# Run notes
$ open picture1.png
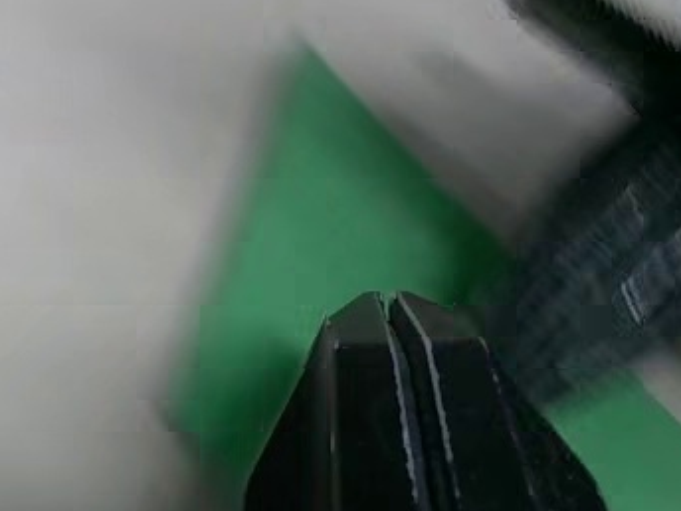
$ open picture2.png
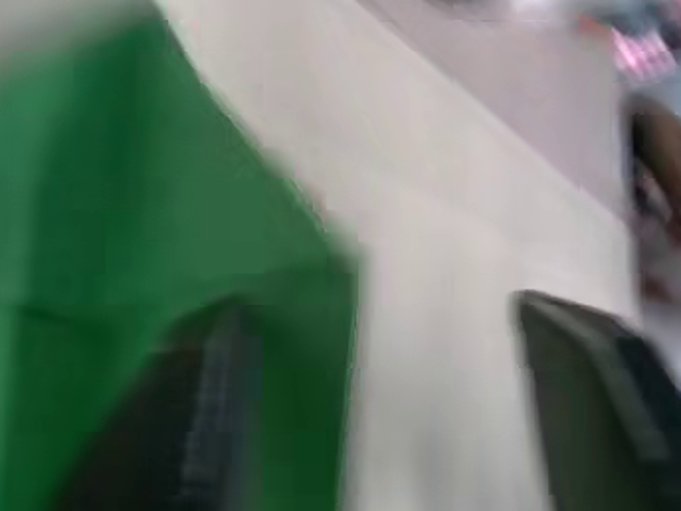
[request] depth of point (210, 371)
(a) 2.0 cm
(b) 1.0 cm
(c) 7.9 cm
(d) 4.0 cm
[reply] (c)
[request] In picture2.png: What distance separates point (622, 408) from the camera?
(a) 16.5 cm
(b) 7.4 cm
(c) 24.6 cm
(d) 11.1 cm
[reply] (b)
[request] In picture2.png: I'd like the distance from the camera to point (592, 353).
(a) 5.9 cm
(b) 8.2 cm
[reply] (b)
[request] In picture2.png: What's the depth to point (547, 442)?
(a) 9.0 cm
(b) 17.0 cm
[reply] (a)
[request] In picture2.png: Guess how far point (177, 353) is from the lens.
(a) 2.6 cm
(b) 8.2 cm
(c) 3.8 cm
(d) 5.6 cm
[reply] (b)
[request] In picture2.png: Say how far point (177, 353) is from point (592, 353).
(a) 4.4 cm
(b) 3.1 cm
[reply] (a)
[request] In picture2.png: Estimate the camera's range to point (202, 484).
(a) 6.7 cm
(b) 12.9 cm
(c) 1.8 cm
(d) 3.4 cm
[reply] (a)
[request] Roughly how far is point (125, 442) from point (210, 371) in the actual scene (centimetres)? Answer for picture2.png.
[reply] 1.2 cm
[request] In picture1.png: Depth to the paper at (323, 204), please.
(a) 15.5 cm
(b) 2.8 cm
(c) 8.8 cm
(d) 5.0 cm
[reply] (a)
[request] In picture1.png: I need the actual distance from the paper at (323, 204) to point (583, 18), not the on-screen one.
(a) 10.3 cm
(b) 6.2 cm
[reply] (b)
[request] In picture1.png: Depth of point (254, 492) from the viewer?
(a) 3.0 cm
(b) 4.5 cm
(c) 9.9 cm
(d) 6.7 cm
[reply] (d)
